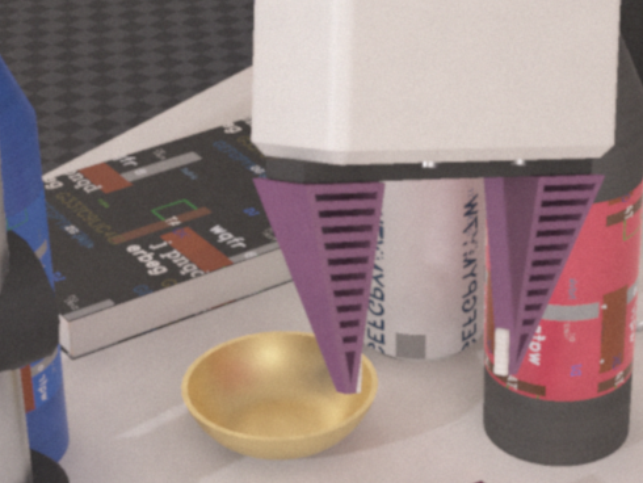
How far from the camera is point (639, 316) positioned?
1.099 metres

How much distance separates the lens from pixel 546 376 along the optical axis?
37.44 inches

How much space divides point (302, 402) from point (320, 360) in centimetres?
2.5

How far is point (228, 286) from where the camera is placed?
44.05 inches

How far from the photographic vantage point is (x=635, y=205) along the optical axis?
921 mm

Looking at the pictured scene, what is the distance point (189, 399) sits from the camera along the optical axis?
0.983 meters

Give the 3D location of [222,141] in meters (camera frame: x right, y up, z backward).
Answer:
(-0.064, 0.065, -1.251)

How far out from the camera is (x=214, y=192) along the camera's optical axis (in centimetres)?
118.9

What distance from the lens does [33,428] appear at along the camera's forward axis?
96.6 cm

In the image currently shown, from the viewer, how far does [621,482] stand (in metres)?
0.964

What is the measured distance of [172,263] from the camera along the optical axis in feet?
3.654

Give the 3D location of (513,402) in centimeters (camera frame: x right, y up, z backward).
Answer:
(9.6, -8.1, -96.9)

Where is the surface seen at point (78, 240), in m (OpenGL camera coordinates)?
(-0.144, 0.000, -1.140)
